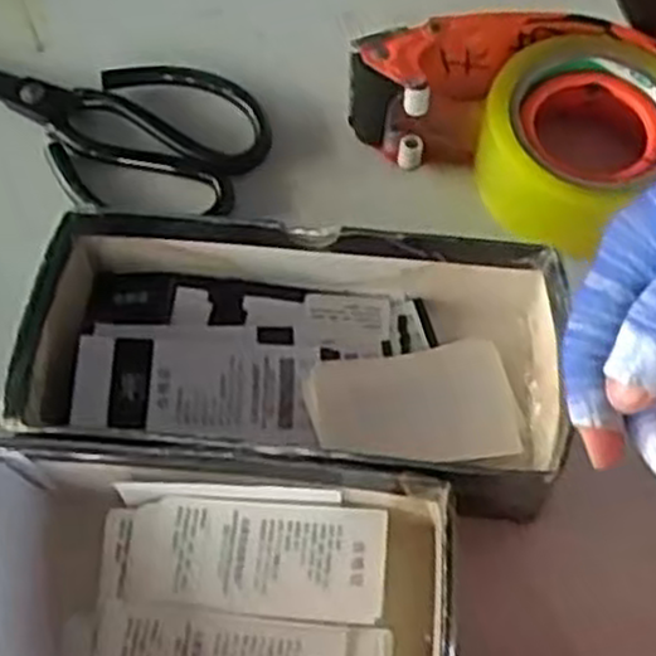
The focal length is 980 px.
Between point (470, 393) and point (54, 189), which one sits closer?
point (470, 393)

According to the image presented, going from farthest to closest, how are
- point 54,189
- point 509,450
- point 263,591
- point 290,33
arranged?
1. point 290,33
2. point 54,189
3. point 509,450
4. point 263,591

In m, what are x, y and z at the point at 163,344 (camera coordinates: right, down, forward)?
(-0.073, 0.007, 0.438)

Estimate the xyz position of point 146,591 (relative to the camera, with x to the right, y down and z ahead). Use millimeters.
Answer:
(-71, 103, 393)

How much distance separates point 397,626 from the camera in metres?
0.387

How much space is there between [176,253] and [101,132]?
109mm

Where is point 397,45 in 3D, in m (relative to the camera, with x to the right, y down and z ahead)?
(0.034, -0.138, 0.474)

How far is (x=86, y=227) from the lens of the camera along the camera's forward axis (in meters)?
0.445

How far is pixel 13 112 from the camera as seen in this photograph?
536 mm

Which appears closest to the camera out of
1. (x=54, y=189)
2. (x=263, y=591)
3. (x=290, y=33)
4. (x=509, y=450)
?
(x=263, y=591)

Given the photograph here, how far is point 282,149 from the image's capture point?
0.519 meters

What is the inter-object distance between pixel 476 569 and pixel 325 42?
1.032 ft

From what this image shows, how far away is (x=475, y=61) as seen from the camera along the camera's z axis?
51.8 cm

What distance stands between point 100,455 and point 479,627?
16.9 centimetres

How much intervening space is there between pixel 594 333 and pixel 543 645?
0.447 feet

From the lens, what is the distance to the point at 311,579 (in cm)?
39.2

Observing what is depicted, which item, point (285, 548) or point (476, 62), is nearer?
point (285, 548)

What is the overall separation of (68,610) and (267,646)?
0.283ft

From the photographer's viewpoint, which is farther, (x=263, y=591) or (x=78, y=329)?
(x=78, y=329)

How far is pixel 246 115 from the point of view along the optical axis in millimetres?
525

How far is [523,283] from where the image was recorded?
17.71 inches

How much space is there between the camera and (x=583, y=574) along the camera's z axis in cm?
42.0

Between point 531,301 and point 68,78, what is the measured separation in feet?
0.964
